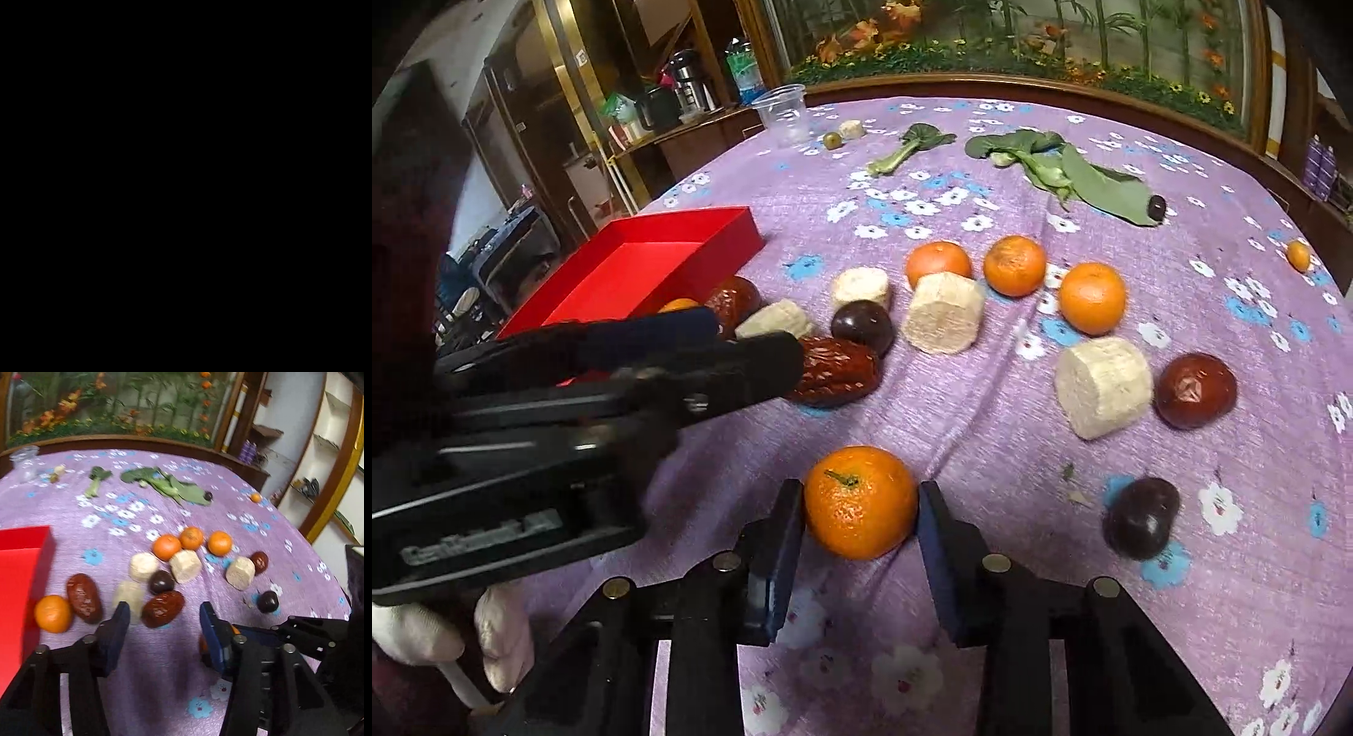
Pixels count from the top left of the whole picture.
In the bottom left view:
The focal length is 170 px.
Q1. Tell me how far into the scene the red date at (163,608) sits, measured from the camera. [cm]
A1. I'd say 13.8cm.

Q2. camera distance: the small tangerine at (255,497) less than the pale chunk at (130,596)? (yes/no)
A2. No.

Q3. Camera distance of point (149,644) in cm?
A3. 13.4cm or so.

Q4. What is the depth value of point (209,678) in cm?
A4. 12.4cm from the camera.

Q5. Depth estimate for point (145,459), please. [cm]
A5. Close to 50.3cm.

Q6. closer one? point (251,626) / point (289,609)
A6. Point (251,626) is nearer the lens.

